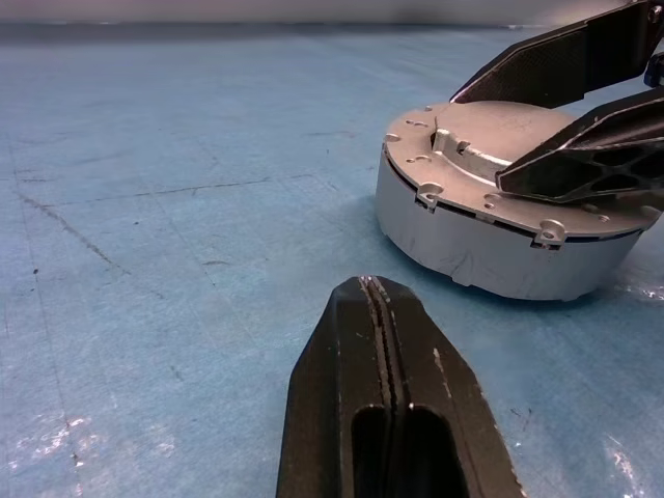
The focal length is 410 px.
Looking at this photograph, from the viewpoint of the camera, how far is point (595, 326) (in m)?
0.132

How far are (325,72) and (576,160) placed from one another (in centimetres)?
30.3

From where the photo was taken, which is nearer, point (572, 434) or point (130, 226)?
point (572, 434)

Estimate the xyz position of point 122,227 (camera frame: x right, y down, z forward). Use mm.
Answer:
(-79, -9, 153)

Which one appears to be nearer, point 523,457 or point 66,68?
point 523,457

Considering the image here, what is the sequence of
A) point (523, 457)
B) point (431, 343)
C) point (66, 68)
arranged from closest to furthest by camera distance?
point (431, 343)
point (523, 457)
point (66, 68)

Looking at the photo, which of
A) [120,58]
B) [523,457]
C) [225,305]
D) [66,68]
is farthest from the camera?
[120,58]

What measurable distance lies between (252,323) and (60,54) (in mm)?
362

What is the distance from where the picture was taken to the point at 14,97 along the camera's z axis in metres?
0.257

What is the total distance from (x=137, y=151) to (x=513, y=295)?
0.185 m

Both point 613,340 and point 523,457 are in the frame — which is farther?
point 613,340

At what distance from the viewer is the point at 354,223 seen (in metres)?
0.169

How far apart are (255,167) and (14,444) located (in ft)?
0.480

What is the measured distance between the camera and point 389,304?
81 mm

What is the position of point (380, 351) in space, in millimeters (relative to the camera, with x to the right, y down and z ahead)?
(8, 17, 68)

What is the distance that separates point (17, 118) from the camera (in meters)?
0.228

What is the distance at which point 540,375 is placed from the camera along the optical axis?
0.114 m

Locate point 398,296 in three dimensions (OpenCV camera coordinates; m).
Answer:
(0.014, 0.009, 0.085)

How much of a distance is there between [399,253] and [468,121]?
0.054 metres

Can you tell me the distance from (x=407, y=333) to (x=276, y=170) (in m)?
0.146

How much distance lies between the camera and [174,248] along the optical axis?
0.145m

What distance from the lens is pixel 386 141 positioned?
5.82 inches

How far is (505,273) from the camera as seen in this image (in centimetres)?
12.5
